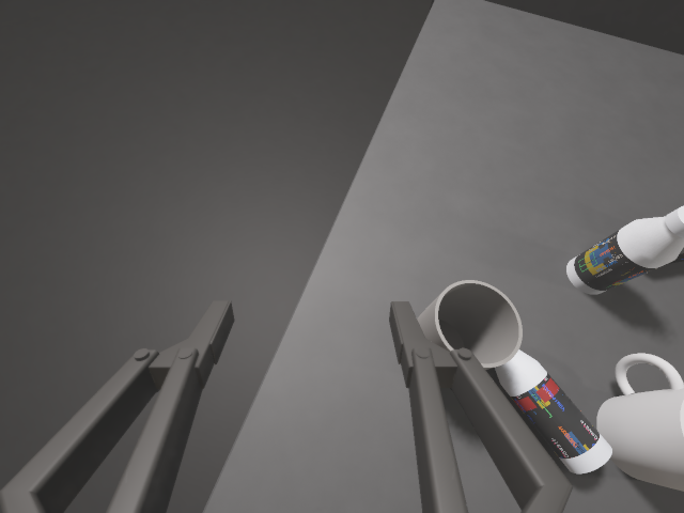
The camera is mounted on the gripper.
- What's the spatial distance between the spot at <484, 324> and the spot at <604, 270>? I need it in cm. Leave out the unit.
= 18.0
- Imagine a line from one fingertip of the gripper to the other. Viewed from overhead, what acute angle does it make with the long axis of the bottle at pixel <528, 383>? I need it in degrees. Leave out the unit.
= 57
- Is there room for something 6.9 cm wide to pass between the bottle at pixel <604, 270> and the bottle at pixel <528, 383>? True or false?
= True
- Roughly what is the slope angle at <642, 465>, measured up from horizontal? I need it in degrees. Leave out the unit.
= 87
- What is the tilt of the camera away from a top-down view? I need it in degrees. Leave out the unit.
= 27
